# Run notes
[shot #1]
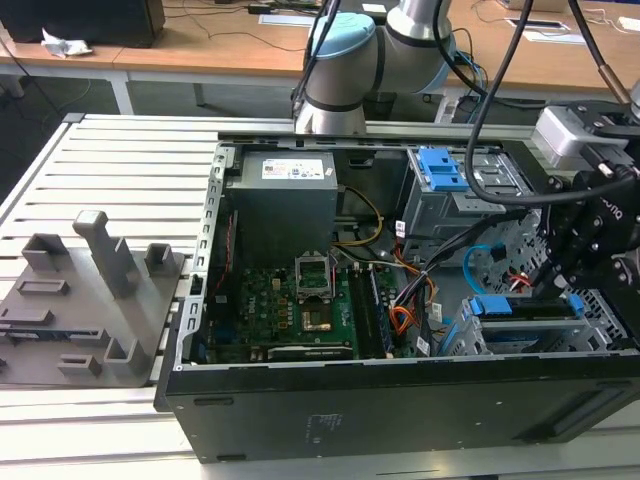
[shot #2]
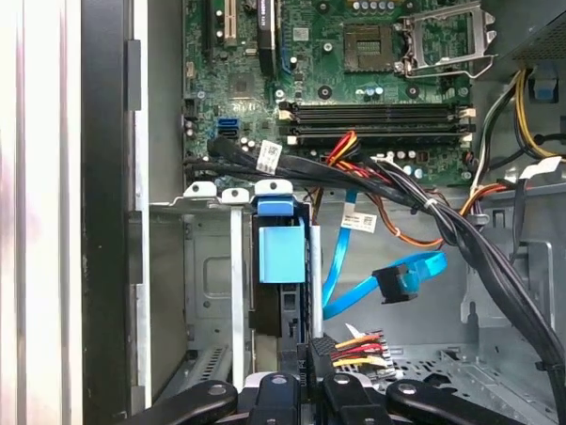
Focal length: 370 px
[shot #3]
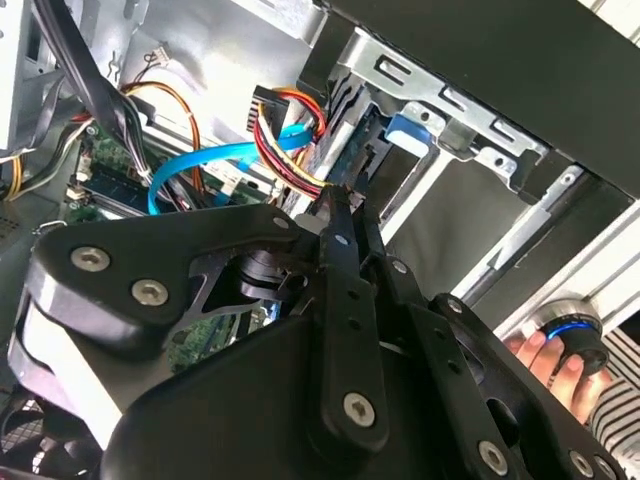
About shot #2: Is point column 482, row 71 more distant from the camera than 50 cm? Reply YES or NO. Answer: NO.
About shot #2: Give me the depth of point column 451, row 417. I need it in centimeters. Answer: 9.6 cm.
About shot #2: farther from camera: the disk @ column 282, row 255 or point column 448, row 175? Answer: Point column 448, row 175.
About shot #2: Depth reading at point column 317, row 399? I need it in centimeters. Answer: 11.8 cm.
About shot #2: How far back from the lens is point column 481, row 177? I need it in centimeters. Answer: 30.8 cm.
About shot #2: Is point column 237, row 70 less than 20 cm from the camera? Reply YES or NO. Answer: NO.
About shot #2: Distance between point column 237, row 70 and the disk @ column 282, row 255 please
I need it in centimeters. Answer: 20.6 cm.
